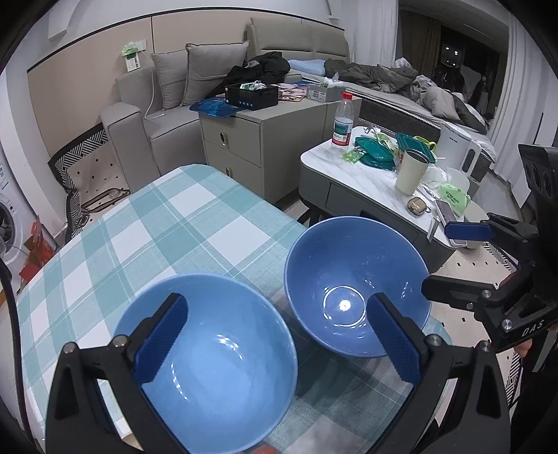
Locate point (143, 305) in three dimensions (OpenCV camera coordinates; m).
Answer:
(-0.132, 0.071, 0.171)

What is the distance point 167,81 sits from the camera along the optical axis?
1.02m

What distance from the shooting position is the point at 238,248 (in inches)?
12.90

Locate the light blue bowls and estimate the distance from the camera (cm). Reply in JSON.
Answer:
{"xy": [206, 363], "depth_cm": 19.7}

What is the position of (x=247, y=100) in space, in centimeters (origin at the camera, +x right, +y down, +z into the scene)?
(-10.5, -44.6, 62.3)

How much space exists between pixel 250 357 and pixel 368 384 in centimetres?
14.7

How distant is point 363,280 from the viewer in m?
0.27

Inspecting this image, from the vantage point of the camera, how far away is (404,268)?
23.1 centimetres

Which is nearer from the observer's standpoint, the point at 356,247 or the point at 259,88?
the point at 356,247

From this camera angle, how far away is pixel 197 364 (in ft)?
0.64

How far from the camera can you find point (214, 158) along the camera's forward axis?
0.93 meters

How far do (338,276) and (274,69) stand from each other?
1465 mm

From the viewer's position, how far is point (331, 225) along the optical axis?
0.25 metres

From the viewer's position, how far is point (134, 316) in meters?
0.16

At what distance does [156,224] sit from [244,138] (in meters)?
0.47

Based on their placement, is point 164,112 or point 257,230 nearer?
point 257,230

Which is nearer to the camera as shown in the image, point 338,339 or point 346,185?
point 338,339

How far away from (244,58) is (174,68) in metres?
0.50
